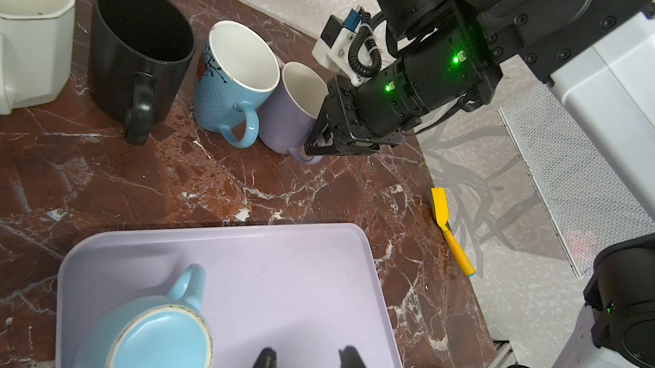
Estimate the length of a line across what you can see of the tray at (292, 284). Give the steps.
Physical size ≈ 38.9 cm
Edge pixels: (56, 347), (392, 332)
Size in the image = √((392 − 56)² + (347 − 332)²) = 336 px
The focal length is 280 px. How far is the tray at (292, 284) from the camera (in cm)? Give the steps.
Depth = focal length × physical size ÷ size in the image = 280 × 38.9 ÷ 336 = 32.4 cm
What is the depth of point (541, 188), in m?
0.554
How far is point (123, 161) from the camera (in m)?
0.286
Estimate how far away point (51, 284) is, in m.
0.222
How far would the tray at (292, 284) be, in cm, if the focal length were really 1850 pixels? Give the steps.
Depth = focal length × physical size ÷ size in the image = 1850 × 38.9 ÷ 336 = 214.2 cm
